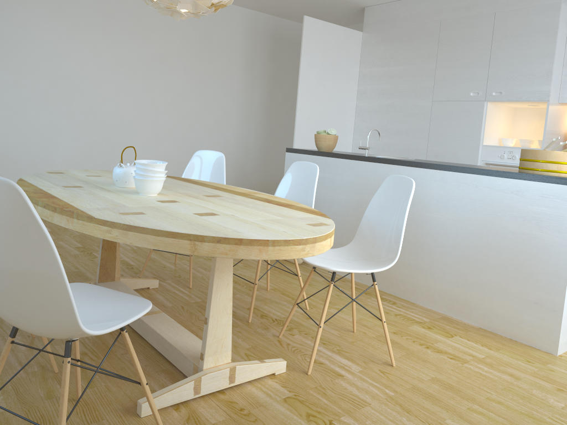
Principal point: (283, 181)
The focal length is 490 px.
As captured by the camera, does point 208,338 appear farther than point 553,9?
No

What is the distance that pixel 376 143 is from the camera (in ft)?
19.3

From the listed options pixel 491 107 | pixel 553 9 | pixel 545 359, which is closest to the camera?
pixel 545 359

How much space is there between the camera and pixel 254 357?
232cm

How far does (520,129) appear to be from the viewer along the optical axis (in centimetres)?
513

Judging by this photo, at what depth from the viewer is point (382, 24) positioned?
5.81m

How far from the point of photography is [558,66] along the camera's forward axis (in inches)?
173

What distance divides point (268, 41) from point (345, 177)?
144 inches

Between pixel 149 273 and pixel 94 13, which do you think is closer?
pixel 149 273

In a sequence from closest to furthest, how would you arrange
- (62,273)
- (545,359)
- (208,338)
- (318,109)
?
(62,273)
(208,338)
(545,359)
(318,109)

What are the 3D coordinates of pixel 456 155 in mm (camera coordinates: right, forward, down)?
(1786, 5058, -272)

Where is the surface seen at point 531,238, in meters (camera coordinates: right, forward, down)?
(1.37, 2.72, 0.32)

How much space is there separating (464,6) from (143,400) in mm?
4744

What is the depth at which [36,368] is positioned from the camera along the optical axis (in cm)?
206

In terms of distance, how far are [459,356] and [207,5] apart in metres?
2.15

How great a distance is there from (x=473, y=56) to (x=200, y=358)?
4.19 meters

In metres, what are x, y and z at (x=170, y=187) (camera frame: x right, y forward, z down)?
(-0.61, 2.64, 0.03)

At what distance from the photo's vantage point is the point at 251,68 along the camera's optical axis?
6.70m

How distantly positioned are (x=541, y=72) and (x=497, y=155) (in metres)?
0.84

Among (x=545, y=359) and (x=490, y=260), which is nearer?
(x=545, y=359)

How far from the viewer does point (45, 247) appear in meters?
1.21

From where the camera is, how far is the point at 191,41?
6.09 m

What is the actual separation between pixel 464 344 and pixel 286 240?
64.5 inches
